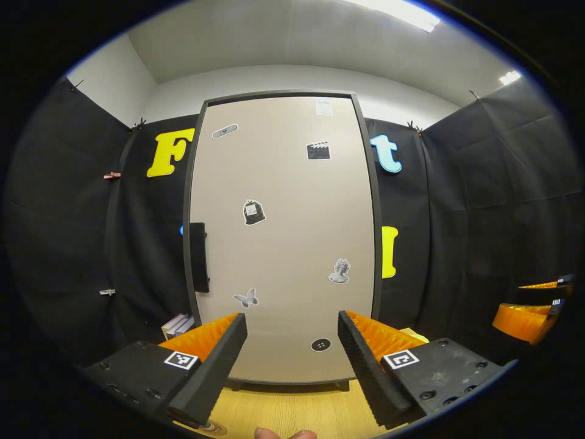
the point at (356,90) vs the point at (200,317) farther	The point at (356,90).
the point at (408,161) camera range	0.893m.
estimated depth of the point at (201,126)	0.378m.
